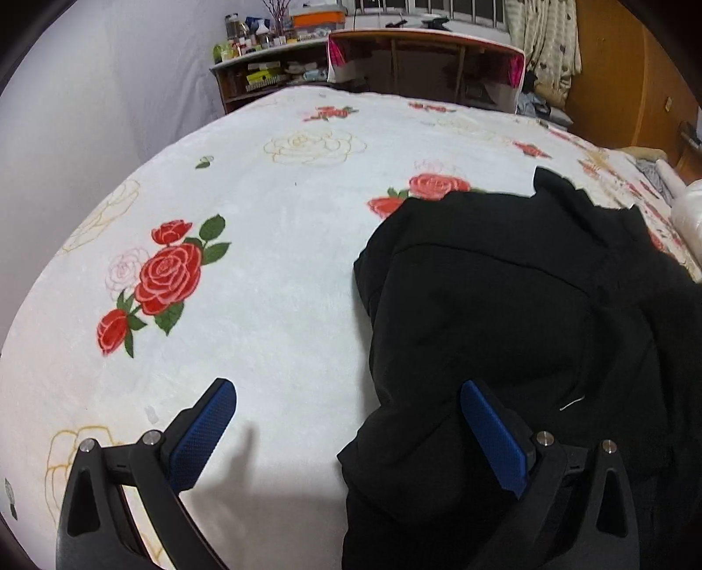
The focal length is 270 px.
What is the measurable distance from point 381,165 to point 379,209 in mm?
117

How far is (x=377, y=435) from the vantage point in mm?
108

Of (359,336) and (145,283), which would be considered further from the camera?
(145,283)

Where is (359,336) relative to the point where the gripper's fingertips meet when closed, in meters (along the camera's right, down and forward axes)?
(0.009, -0.010, 0.059)

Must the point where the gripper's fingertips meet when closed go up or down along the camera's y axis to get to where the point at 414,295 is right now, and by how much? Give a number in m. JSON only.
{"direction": "up", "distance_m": 0.037}

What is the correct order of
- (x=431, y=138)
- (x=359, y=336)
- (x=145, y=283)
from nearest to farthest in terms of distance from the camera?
1. (x=359, y=336)
2. (x=145, y=283)
3. (x=431, y=138)

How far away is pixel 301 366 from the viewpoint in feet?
0.577

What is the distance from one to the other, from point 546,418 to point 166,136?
1531mm

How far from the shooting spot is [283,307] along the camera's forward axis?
20.6cm

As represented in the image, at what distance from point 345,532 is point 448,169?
43.3 cm

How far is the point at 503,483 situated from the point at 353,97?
99.8 cm

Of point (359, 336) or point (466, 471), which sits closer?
point (466, 471)

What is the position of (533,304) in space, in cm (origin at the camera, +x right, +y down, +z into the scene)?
(9.2, 0.2, 11.0)

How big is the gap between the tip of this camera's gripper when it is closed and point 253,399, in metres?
0.075

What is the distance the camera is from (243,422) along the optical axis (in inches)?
5.95

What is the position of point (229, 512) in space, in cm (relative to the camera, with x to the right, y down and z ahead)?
(-7.2, 12.8, 11.4)

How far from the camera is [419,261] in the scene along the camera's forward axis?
131mm

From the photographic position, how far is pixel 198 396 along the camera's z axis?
0.526 feet

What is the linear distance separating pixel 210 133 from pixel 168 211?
0.298 m

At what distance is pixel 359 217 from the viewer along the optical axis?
276mm

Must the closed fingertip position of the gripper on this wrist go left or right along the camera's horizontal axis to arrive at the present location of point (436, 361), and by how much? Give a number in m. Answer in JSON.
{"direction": "right", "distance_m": 0.039}

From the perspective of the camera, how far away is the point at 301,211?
285 mm

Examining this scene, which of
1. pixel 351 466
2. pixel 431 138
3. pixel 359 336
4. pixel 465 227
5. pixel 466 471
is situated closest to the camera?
pixel 466 471

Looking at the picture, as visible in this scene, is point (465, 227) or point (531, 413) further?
point (465, 227)

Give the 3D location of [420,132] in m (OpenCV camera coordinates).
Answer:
(0.150, -0.346, 0.461)

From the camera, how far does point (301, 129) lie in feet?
1.571

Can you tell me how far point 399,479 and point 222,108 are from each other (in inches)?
71.87
